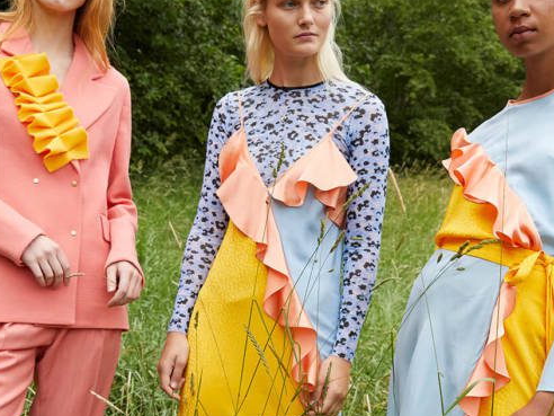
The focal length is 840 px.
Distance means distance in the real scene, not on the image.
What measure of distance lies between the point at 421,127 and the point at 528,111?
21031 mm

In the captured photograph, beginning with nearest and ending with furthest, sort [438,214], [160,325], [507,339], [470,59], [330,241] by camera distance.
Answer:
1. [507,339]
2. [330,241]
3. [160,325]
4. [438,214]
5. [470,59]

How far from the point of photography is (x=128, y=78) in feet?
38.1

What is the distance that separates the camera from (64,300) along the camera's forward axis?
6.84ft

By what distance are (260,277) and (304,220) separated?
0.19 m

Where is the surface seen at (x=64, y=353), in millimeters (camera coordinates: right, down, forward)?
(-539, 369, 2125)

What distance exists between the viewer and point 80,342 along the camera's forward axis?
214 centimetres

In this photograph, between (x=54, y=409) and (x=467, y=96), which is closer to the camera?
(x=54, y=409)

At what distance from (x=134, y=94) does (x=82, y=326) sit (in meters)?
9.68

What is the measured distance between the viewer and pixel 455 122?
24618 millimetres

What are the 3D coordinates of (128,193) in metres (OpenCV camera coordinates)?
(-0.42, -0.04, 2.38)

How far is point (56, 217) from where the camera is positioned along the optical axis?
212 cm

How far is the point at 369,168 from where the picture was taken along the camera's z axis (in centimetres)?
222

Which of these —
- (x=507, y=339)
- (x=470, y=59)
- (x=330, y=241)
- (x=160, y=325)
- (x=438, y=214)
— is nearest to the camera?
(x=507, y=339)

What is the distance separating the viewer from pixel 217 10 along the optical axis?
40.9 feet

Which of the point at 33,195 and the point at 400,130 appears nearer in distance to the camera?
the point at 33,195

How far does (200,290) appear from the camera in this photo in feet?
7.51

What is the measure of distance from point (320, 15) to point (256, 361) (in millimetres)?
942

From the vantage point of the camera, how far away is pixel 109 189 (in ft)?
7.70

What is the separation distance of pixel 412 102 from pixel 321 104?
21527mm

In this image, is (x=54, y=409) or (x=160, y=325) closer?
(x=54, y=409)

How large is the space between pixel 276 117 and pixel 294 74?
0.47 ft

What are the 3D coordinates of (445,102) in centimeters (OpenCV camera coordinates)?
(480, -302, 2415)
